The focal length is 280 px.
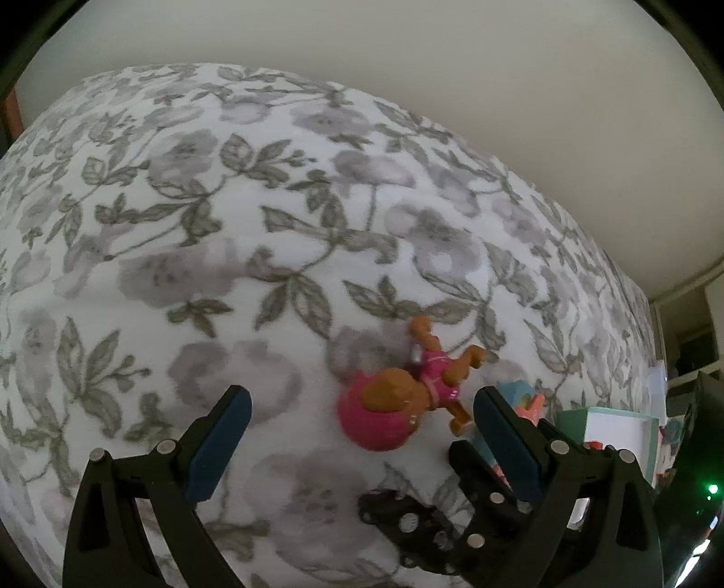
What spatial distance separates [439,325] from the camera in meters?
0.167

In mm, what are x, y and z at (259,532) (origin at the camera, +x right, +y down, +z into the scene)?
(-51, 111, 99)

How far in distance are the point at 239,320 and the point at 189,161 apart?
0.138 m

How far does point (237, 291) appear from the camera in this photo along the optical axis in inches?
5.48

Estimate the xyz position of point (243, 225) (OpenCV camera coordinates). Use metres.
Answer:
(-0.071, -0.052, 0.153)

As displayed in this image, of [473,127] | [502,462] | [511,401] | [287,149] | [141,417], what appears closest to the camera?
[502,462]

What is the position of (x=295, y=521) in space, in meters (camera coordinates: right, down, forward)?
(-0.033, 0.106, 0.107)

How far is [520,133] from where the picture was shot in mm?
259

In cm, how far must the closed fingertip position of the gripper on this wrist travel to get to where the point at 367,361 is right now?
1.8

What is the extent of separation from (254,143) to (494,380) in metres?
0.249

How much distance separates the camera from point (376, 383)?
109mm

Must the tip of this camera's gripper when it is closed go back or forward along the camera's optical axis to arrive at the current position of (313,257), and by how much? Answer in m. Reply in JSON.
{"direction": "forward", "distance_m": 0.020}

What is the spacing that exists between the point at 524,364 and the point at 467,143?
25.0 cm

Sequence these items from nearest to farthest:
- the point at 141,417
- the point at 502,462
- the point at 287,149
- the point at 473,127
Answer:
the point at 502,462 < the point at 141,417 < the point at 287,149 < the point at 473,127

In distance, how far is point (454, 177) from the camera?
0.228 m

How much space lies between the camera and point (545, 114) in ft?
0.731

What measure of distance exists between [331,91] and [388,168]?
140 mm

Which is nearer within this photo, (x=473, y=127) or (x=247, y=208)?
(x=247, y=208)

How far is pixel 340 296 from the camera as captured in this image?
155 millimetres

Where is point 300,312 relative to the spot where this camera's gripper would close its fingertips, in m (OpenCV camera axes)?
(-0.032, -0.034, 0.015)

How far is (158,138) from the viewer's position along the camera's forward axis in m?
0.158

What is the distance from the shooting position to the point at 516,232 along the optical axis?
0.228 metres

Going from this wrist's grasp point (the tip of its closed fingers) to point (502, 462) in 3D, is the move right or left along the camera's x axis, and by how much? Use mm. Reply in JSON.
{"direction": "right", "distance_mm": 51}

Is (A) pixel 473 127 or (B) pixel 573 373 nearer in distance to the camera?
(B) pixel 573 373

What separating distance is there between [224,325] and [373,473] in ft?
0.356

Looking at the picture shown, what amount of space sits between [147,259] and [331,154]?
155 millimetres

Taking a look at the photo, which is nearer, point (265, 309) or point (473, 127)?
point (265, 309)
